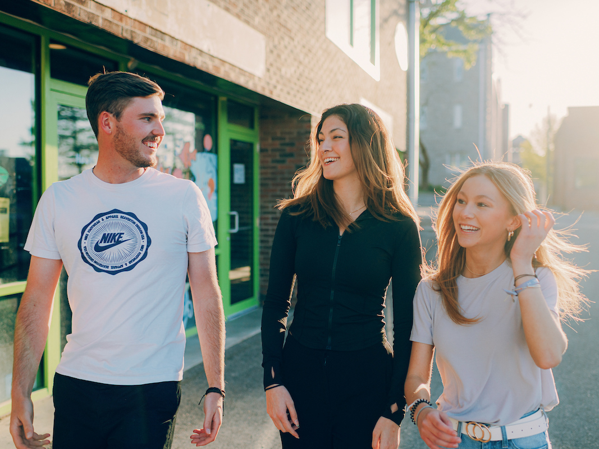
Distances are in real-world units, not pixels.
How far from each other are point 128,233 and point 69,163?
2882 millimetres

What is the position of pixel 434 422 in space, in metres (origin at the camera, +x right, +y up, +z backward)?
(0.47, -0.69, -1.72)

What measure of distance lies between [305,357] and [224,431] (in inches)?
83.8

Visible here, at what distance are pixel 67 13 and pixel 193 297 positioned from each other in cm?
254

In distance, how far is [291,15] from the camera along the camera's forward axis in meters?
6.78

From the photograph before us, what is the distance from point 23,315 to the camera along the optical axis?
1894 mm

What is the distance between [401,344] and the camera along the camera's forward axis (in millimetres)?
2004

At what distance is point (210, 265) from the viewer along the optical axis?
2.01 metres

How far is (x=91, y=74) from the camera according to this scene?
4.54 m

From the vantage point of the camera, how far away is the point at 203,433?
5.97 ft

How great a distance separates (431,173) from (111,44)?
37.2 meters

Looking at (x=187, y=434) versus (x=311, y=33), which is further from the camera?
(x=311, y=33)

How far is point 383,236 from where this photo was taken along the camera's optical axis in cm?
208

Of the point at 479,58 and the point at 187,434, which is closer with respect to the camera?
the point at 187,434

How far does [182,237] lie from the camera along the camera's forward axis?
1.95 metres

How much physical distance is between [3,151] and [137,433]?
2.91 metres

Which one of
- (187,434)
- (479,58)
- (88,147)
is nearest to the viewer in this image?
(187,434)

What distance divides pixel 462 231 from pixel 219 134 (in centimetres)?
513

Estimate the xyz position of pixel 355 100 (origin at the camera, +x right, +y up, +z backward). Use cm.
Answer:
(106, 234, -932)

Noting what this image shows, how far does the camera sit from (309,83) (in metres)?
7.36

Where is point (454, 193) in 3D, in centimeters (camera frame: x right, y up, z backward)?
(65, 13, -208)

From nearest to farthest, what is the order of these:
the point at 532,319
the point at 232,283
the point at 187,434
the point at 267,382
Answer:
the point at 532,319 < the point at 267,382 < the point at 187,434 < the point at 232,283

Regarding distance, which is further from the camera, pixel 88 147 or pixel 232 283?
pixel 232 283
